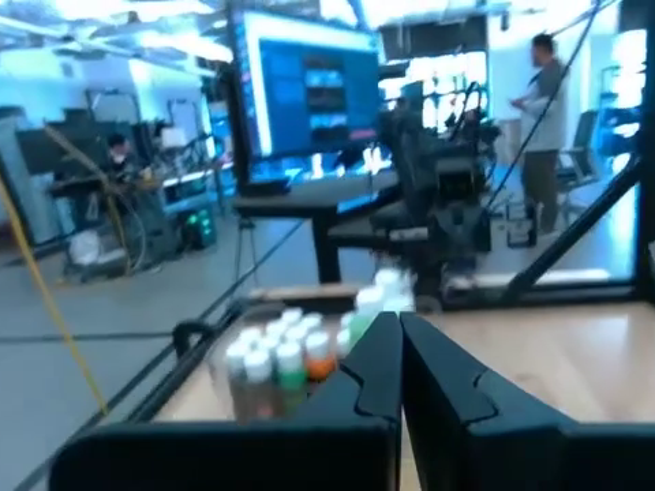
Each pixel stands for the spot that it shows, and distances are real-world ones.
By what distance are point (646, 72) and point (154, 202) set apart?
461.7 cm

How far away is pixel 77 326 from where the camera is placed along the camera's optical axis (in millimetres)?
3181

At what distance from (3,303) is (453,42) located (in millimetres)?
4743

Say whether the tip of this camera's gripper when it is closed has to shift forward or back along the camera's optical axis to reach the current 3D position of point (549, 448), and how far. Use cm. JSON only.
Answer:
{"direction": "back", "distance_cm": 7.1}

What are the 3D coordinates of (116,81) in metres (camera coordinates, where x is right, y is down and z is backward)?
(-2.420, -1.894, -5.232)

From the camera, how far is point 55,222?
15.595ft

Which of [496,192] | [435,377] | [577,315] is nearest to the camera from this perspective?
[435,377]

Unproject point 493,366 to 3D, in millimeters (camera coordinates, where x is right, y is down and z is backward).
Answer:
(223, 162, -579)

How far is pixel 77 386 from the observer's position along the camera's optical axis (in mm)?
2361

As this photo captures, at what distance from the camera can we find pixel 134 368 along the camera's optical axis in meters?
2.473

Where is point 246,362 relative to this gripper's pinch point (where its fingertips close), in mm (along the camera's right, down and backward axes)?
(-102, 103, -364)

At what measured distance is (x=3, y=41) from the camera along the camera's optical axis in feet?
16.008

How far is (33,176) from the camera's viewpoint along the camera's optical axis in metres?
4.180

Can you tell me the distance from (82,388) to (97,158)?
2.425 metres

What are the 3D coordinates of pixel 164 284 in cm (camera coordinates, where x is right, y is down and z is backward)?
(-140.6, 33.8, -391.0)

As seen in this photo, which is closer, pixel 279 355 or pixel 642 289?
pixel 279 355

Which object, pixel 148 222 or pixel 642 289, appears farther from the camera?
pixel 148 222

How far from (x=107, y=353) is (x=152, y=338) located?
0.259 meters

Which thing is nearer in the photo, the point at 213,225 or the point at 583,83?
the point at 583,83

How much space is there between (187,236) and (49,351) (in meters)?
2.229

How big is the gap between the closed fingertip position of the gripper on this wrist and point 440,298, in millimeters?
696

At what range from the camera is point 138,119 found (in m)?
4.981

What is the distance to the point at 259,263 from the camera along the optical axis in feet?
13.520

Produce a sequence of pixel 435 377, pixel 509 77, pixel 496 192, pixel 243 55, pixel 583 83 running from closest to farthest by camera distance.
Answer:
pixel 435 377 → pixel 496 192 → pixel 243 55 → pixel 583 83 → pixel 509 77

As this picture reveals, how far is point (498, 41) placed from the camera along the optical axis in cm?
424.0

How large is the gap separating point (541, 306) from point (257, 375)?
511 millimetres

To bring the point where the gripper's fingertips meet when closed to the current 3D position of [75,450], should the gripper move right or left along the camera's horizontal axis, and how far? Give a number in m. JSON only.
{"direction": "left", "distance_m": 0.037}
